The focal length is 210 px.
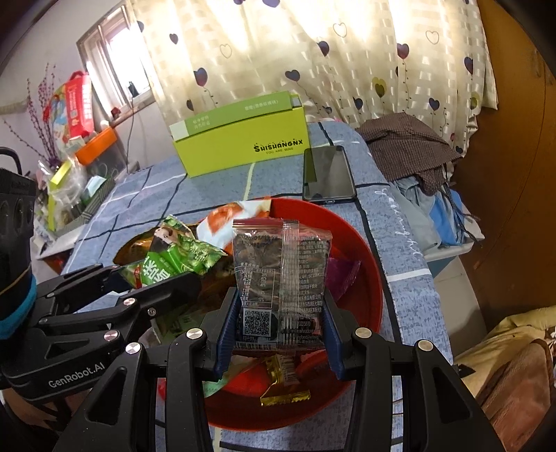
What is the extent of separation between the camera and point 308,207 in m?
0.213

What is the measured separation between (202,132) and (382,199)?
33.8cm

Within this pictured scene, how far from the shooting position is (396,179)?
0.470 metres

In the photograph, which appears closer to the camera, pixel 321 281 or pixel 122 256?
pixel 321 281

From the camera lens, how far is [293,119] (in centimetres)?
34.2

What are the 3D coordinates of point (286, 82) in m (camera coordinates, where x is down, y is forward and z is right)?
(-0.476, 0.538, 0.028)

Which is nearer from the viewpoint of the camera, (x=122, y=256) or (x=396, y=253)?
(x=122, y=256)

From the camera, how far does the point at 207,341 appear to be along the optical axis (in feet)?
0.246

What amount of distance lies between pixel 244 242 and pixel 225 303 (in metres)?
0.038

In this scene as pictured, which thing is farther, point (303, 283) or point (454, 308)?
point (454, 308)

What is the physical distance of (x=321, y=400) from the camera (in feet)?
0.350

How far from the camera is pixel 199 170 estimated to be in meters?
0.424

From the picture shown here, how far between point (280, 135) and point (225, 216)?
0.272 meters

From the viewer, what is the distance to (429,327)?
147mm

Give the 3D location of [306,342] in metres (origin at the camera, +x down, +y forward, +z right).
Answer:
(0.052, 0.096, 0.014)

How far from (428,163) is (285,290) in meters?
0.538

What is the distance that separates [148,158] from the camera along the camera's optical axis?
0.789 metres

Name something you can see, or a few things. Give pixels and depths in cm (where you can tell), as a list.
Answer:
- red bowl (368, 278): 16.8 cm
- clear QR-coded packet (281, 278)
